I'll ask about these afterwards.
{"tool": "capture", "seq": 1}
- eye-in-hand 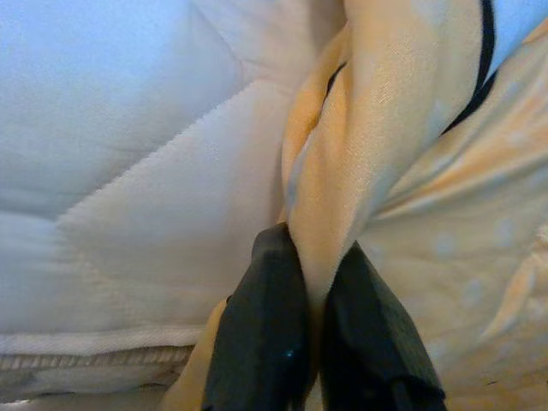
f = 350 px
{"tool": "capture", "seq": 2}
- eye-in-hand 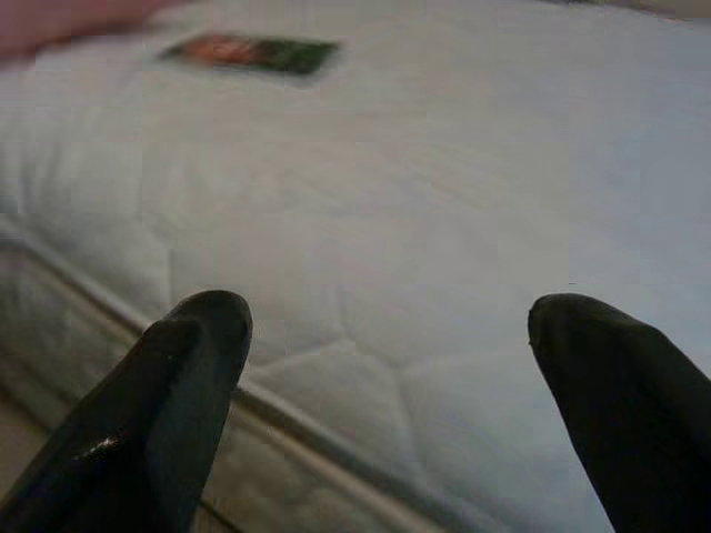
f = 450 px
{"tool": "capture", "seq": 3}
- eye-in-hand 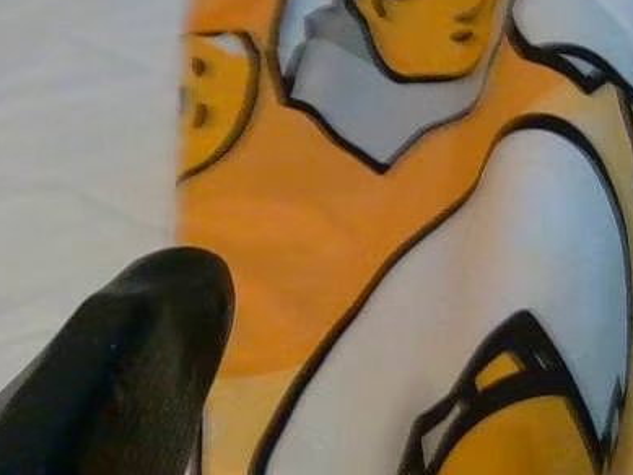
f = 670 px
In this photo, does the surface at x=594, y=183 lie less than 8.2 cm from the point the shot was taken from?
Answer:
No
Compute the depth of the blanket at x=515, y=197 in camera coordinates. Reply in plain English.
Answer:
The blanket at x=515, y=197 is at a depth of 17.9 cm.
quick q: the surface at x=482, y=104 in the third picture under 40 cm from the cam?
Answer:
Yes
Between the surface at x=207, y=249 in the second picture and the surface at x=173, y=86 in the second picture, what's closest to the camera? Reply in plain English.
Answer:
In the comparison between the surface at x=207, y=249 in the second picture and the surface at x=173, y=86 in the second picture, the closer to the camera is the surface at x=207, y=249 in the second picture.
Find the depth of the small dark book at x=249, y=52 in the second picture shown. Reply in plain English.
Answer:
Looking through the camera, the small dark book at x=249, y=52 in the second picture shown is about 52.7 cm away.
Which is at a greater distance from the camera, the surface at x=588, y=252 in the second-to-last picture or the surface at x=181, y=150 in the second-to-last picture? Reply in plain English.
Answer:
Given the surface at x=588, y=252 in the second-to-last picture and the surface at x=181, y=150 in the second-to-last picture, the farther one from the lens is the surface at x=181, y=150 in the second-to-last picture.
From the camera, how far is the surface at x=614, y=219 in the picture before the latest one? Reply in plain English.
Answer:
The scene depth at the surface at x=614, y=219 in the picture before the latest one is 34.0 cm.
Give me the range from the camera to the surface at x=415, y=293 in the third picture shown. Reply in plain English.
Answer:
The photo places the surface at x=415, y=293 in the third picture shown at a depth of 20.4 cm.
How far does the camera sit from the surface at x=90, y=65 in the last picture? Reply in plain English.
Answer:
In camera coordinates, the surface at x=90, y=65 in the last picture has a depth of 39.6 cm.
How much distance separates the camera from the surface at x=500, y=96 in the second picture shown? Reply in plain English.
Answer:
In camera coordinates, the surface at x=500, y=96 in the second picture shown has a depth of 51.2 cm.
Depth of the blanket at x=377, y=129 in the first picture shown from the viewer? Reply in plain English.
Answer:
The blanket at x=377, y=129 in the first picture shown lies at roughly 7.1 cm from the camera.
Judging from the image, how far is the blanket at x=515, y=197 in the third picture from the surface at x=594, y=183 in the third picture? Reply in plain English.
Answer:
Taking depth into account, the blanket at x=515, y=197 in the third picture and the surface at x=594, y=183 in the third picture are 2.2 cm apart.
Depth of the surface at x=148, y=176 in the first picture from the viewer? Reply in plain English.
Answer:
The z-distance from the camera to the surface at x=148, y=176 in the first picture is 9.9 cm.
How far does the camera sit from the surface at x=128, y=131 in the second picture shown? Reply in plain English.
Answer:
The distance between the lens and the surface at x=128, y=131 in the second picture shown is 38.5 cm.
